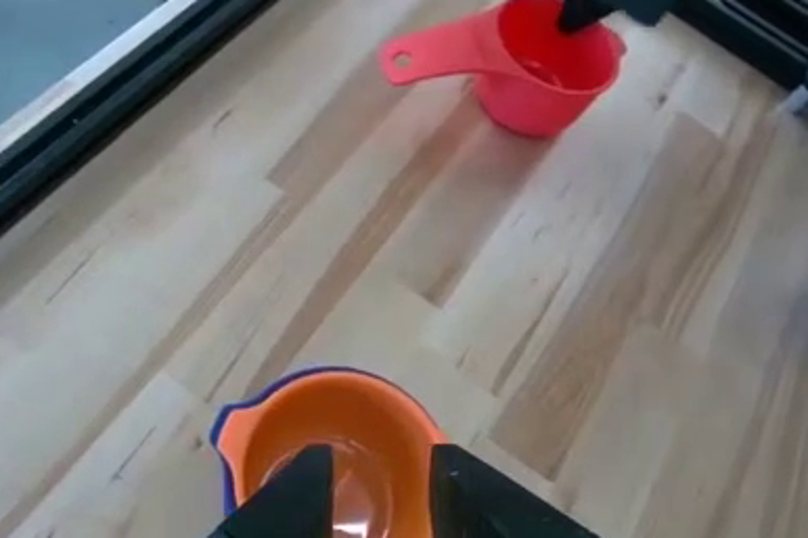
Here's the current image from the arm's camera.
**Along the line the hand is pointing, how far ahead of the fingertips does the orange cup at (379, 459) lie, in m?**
0.141

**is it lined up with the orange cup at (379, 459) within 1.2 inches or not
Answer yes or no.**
No.

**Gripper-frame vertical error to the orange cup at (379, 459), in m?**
down 0.072

